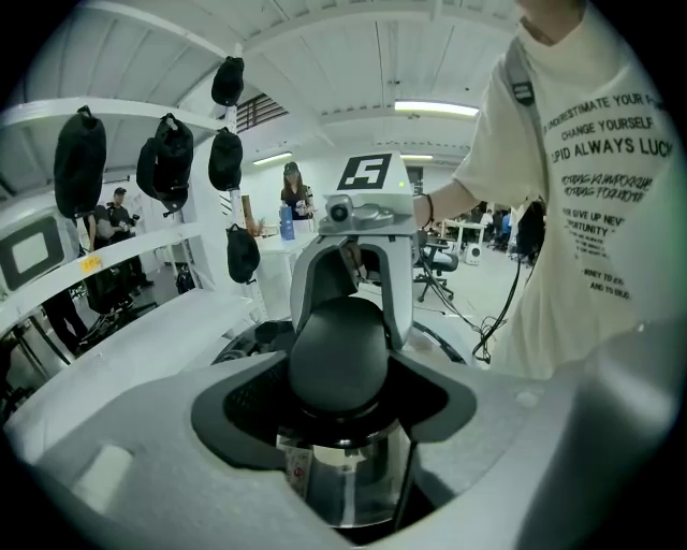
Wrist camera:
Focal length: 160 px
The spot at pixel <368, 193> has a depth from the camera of 0.14 m.
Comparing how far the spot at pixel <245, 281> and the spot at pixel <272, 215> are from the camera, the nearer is the spot at pixel <245, 281>.
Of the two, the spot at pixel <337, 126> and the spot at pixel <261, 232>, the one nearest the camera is the spot at pixel <261, 232>.
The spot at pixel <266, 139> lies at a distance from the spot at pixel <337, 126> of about 1.72 m.
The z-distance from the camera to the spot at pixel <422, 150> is 3.67 m.
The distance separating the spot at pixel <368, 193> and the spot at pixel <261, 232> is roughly 1.43 m.
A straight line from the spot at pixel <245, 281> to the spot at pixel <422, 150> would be 5.39 m long.
